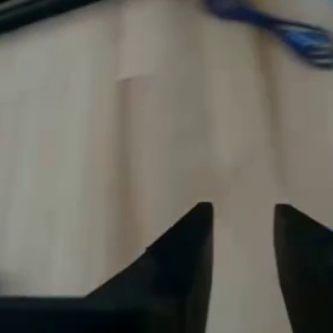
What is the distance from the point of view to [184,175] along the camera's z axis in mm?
324

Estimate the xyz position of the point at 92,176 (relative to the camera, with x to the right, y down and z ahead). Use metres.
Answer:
(-0.065, 0.008, 0.362)

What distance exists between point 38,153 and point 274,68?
0.240 meters

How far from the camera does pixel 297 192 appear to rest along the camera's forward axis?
279 millimetres

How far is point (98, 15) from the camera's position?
443 mm

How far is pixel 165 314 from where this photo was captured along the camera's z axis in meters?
0.048

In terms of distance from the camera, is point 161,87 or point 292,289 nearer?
point 292,289

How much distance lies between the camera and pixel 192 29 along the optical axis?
37.9cm

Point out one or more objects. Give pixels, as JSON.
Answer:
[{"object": "purple cable", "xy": [273, 26]}]

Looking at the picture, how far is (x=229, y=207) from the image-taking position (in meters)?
0.297

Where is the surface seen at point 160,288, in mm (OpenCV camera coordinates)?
(-1, 19, 62)

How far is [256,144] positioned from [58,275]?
0.195 m

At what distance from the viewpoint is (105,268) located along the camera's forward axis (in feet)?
1.060

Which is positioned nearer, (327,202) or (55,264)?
(327,202)

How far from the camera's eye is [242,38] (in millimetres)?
351

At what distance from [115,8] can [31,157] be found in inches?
7.26

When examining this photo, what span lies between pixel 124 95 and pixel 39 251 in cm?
16.0

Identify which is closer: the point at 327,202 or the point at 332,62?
the point at 327,202
